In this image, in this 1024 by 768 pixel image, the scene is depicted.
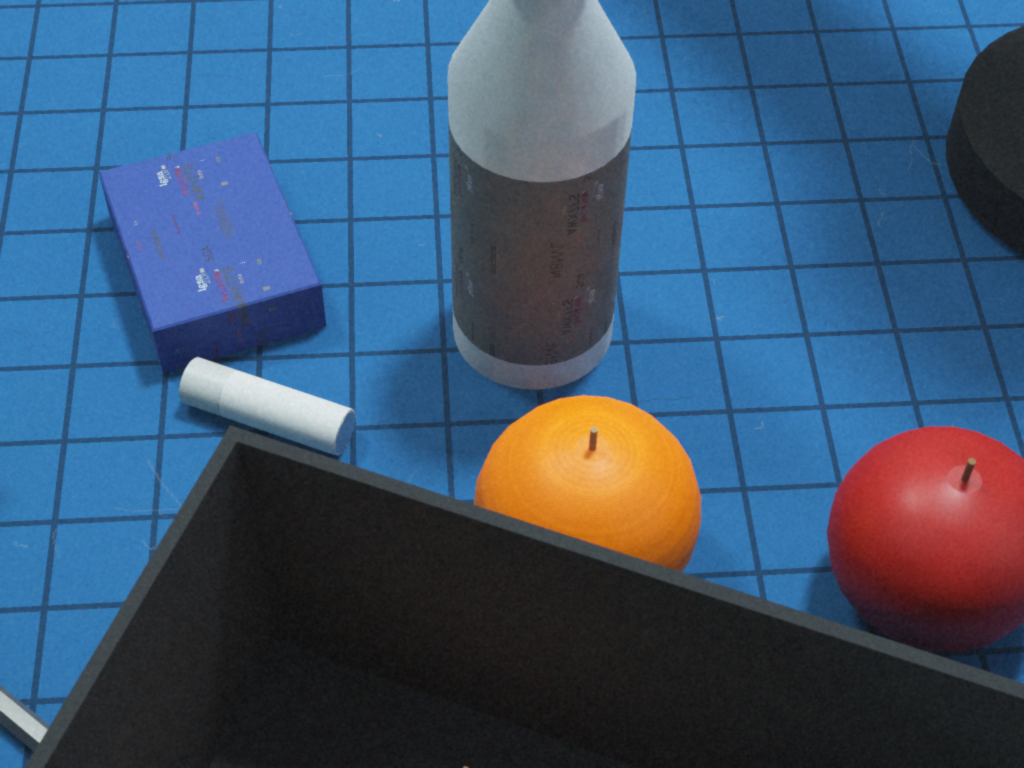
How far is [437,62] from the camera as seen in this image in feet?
2.511

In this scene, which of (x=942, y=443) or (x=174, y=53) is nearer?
(x=942, y=443)

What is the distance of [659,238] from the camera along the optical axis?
0.701 metres

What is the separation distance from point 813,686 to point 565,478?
0.110 metres

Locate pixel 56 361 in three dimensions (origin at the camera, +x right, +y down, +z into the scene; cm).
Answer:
(-17.8, -0.9, 65.7)

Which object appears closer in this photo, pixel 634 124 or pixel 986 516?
pixel 986 516

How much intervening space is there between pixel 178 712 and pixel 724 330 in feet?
0.901

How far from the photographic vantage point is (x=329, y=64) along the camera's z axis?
2.505ft

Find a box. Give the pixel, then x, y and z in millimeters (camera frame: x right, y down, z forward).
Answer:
[212, 251], at (-117, -52, 657)

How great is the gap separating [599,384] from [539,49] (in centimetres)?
16.2

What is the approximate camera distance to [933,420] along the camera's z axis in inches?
25.40

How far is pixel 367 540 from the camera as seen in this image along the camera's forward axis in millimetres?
503

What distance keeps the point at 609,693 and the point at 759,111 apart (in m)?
0.324

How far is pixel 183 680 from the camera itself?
0.503 metres

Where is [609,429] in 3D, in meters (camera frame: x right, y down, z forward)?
(0.032, 0.015, 0.553)

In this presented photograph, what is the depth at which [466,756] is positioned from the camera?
1.818 feet

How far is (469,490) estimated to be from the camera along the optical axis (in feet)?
2.042

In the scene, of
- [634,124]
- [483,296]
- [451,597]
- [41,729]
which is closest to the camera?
[451,597]
